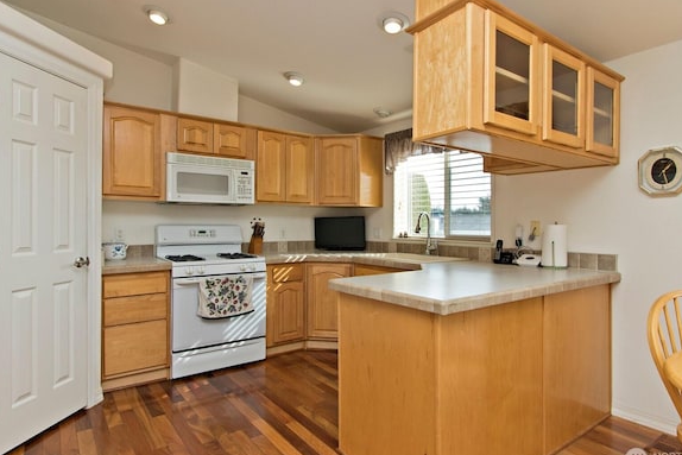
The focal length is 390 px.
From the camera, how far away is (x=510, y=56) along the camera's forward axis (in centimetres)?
170

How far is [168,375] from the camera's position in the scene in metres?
3.03

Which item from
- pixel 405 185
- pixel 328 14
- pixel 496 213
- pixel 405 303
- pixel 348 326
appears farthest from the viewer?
pixel 405 185

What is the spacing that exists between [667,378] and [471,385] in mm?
664

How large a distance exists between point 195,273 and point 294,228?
4.82 ft

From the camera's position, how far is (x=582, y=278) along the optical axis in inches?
83.0

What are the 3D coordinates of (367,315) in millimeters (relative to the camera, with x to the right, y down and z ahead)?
(126, 410, 1844)

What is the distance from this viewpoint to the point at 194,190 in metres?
3.36

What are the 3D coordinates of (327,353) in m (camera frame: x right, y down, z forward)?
(-0.12, 1.16, 3.66)

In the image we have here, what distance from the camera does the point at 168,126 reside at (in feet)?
10.7

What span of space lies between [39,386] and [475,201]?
10.5 ft

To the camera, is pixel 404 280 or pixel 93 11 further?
pixel 93 11

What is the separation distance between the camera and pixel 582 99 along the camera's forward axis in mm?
2083

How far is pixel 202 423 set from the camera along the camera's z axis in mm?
2360

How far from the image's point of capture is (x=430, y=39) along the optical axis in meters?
1.72

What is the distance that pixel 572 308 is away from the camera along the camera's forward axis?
2118 millimetres

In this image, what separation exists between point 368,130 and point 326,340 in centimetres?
236

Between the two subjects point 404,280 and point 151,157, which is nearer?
point 404,280

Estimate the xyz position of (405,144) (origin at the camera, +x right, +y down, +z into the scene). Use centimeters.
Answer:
(64, -82, 388)

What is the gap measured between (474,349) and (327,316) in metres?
2.18

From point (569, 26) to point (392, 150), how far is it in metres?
2.07

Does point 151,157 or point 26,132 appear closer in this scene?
point 26,132

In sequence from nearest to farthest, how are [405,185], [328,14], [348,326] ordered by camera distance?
[348,326], [328,14], [405,185]
